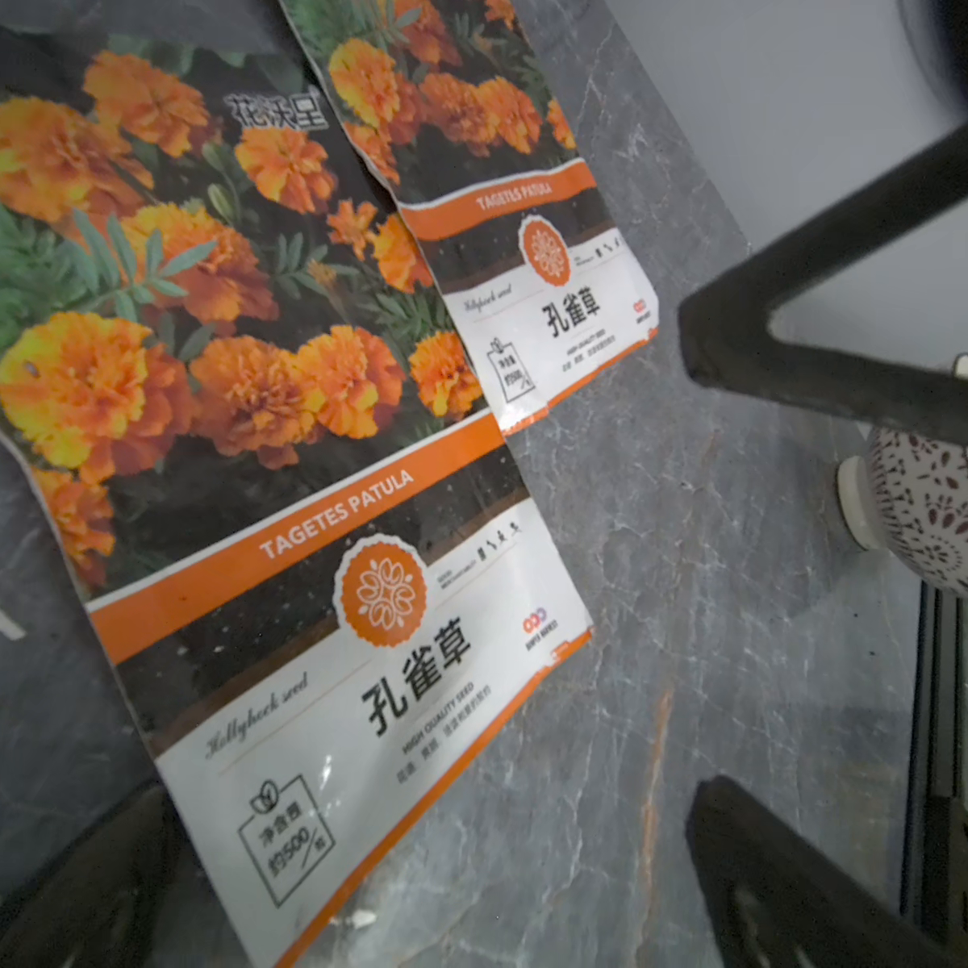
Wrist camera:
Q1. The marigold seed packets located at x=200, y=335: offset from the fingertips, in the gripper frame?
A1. It's 5.1 cm left, 6.3 cm up and 5.8 cm forward in the gripper's frame.

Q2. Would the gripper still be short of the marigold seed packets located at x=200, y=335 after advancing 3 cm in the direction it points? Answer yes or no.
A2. yes

